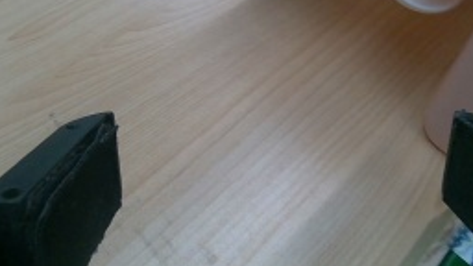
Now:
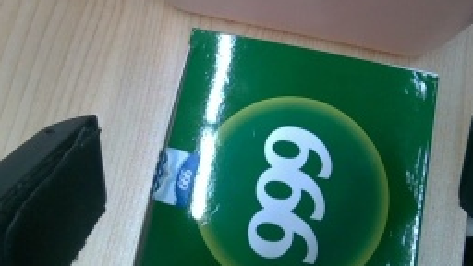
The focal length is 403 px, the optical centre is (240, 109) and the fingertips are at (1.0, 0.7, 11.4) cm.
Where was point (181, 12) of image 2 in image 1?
[428, 146]
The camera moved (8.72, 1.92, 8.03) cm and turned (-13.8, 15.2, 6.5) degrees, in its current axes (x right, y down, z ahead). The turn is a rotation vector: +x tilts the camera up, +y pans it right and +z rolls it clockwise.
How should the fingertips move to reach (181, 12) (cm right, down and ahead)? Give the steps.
In image 1: (428, 146)
Lens distortion: small
With the camera's turn undone = (428, 146) rotated by (13.8, -15.2, -6.5) degrees = (308, 35)
Shift in x = 308 - 181 = 127 px
Pixels from centre = 308 - 240 = 68 px
Depth = (focal length * move right - pixels from centre * move ahead) / shift = (403 * 8.72 - 68 * 8.03) / 127 = (3514.16 - 546.04) / 127 = 2968.12 / 127 = 23.4 cm
Right of the camera = (x - centre x) * depth / focal length = (181 - 240) * 23.4 / 403 = -3.4 cm
Down from the camera = (y - centre y) * depth / focal length = (12 - 109) * 23.4 / 403 = -5.6 cm
From the fingertips = (right, down, depth) - fingertips = (-3.4, -5.6, 23.4) - (1.0, 0.7, 11.4) = (-4.4, -6.3, 12.0) cm
Would the fingertips close on that exact spot? no
